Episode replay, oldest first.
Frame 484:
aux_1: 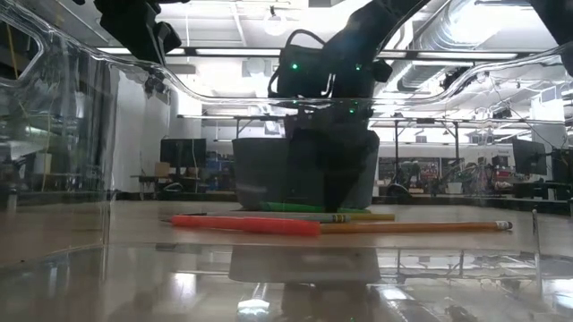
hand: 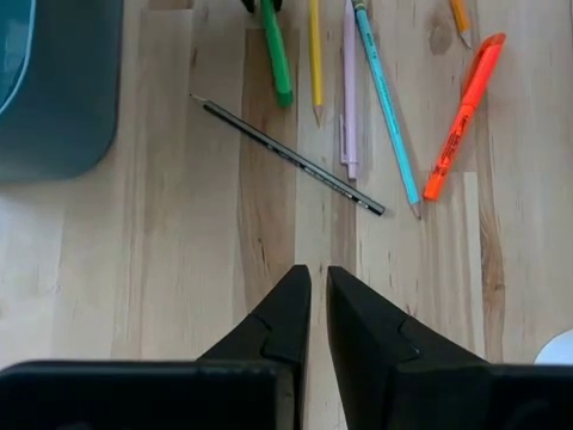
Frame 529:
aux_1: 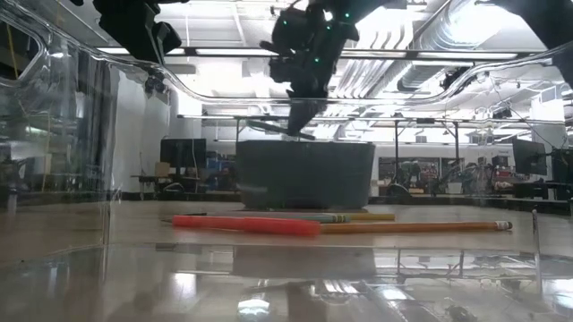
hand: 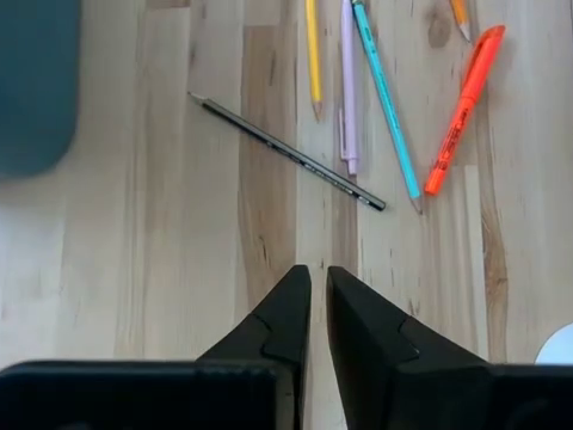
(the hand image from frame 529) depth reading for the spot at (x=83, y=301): 0.290 m
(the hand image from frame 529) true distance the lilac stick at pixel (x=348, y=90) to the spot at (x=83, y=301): 0.255 m
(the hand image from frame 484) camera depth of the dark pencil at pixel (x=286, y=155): 0.291 m
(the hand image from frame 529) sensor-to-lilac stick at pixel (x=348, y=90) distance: 0.291 m
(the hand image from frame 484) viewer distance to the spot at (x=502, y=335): 0.268 m
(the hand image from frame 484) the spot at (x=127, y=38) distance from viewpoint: 0.315 m
